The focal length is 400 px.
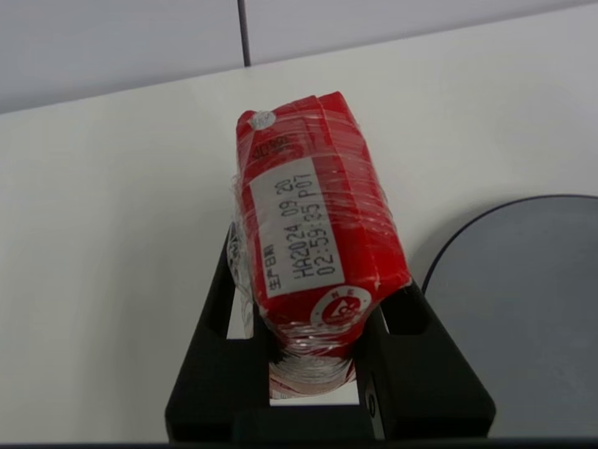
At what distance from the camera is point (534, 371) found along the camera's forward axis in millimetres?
230

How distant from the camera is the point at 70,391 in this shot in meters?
0.22

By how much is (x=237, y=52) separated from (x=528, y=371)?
337 mm

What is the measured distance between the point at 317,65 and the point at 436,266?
0.785 ft

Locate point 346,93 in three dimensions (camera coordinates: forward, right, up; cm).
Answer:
(36.9, 4.3, 11.9)

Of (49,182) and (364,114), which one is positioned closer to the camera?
(49,182)

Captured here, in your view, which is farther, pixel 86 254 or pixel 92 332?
pixel 86 254

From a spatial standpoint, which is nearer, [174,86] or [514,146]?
[514,146]

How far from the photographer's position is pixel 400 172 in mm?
317

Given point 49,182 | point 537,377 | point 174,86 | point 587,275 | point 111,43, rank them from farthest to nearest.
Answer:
point 174,86 → point 111,43 → point 49,182 → point 587,275 → point 537,377

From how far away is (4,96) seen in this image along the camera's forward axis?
339 mm

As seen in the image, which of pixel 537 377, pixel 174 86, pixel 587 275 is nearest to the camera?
pixel 537 377

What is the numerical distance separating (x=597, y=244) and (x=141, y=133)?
0.35 meters

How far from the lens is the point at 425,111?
1.171 ft

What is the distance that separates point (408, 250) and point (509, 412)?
4.28 inches

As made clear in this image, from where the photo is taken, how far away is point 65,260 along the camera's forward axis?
0.869 ft

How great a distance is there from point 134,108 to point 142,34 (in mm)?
62

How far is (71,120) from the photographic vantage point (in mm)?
342

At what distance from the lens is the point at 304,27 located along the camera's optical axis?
376 millimetres

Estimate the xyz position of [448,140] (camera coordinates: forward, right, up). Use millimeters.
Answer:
(339, 123, 69)

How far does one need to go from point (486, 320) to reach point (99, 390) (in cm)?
22.8

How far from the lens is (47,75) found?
0.34 metres

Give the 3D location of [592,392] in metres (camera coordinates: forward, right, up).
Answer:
(0.226, 0.159, -0.092)
